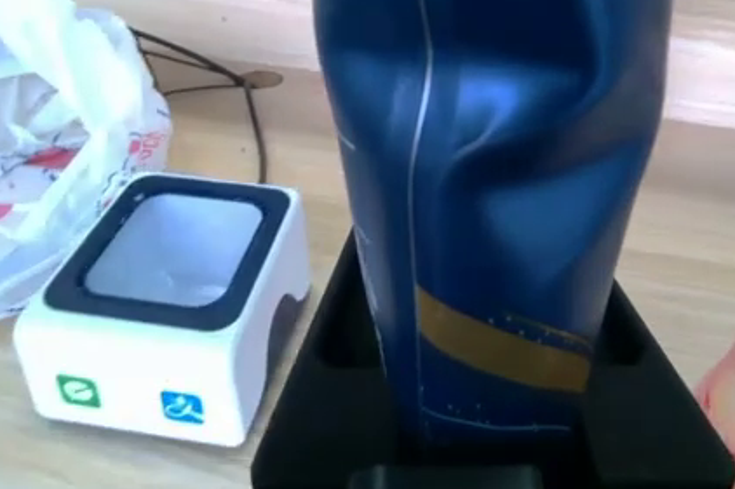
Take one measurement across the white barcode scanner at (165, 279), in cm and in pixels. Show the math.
Physical size ~ 12.4 cm
Edges: (142, 431), (182, 177)
Size in the image = sqrt((182 - 142)**2 + (431 - 177)**2) = 257 px
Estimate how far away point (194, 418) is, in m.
0.237
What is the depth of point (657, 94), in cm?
5.2
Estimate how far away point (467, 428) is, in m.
0.067
